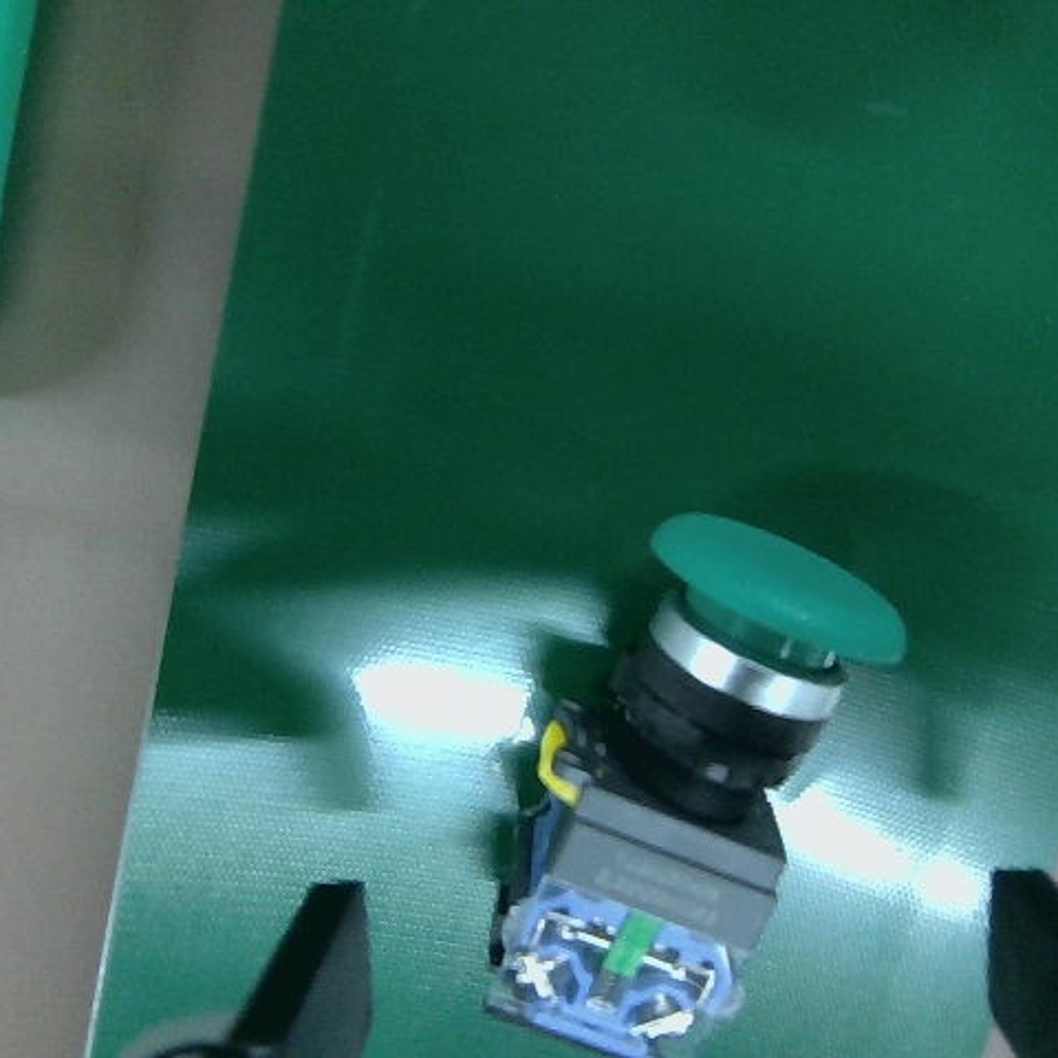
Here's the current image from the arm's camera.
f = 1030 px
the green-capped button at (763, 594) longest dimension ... 3.7 cm.
